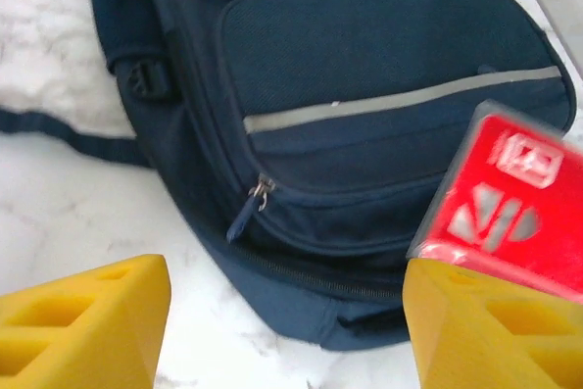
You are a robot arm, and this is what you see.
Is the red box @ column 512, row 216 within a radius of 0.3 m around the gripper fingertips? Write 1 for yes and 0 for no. 1
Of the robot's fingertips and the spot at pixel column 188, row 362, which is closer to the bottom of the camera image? the spot at pixel column 188, row 362
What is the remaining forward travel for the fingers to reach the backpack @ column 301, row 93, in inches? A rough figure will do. 6 in
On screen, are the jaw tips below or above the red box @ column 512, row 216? below
